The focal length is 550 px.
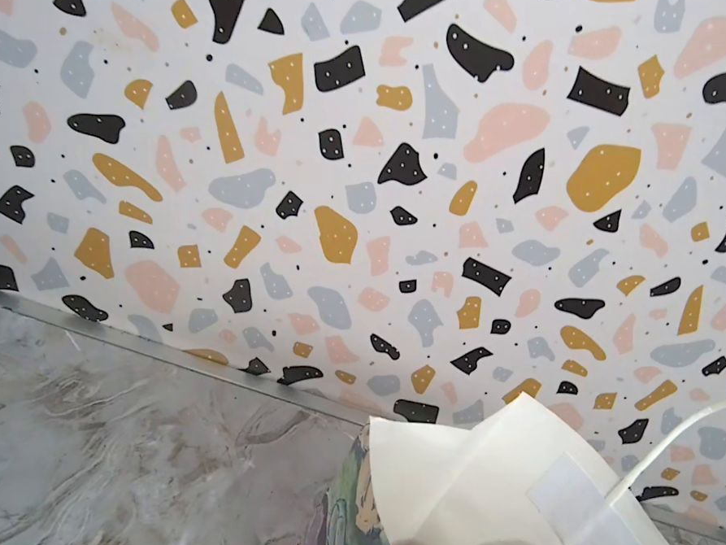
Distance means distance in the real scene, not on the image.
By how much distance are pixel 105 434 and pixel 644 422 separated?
1.992 feet

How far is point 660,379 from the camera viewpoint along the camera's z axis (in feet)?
2.039

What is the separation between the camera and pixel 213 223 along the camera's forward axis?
555 millimetres

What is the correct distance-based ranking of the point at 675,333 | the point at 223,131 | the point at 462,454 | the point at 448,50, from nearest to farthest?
the point at 462,454 < the point at 448,50 < the point at 223,131 < the point at 675,333

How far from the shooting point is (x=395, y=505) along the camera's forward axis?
293mm

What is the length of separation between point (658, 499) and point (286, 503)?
0.525 metres

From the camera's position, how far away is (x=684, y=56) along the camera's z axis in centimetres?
46.4

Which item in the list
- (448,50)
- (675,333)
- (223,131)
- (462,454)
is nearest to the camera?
(462,454)

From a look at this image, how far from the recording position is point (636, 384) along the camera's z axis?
0.627 meters

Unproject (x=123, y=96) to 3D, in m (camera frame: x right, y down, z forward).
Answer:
(-0.211, -0.141, 0.499)

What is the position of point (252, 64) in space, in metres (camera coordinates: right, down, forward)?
(-0.094, -0.160, 0.481)

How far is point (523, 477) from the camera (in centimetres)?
30.3

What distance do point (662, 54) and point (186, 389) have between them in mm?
526

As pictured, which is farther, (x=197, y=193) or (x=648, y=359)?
(x=648, y=359)

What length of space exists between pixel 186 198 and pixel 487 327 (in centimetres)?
33.9

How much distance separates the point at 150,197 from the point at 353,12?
0.251 meters

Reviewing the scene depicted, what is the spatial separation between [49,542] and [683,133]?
0.615m

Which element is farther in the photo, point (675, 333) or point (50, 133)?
point (675, 333)

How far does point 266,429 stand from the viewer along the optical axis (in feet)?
1.857

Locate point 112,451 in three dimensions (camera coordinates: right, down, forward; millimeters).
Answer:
(-229, 155, 486)

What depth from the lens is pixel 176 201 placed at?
1.794 feet

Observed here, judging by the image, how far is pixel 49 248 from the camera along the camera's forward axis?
57.8 cm

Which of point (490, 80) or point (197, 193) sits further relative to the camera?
point (197, 193)
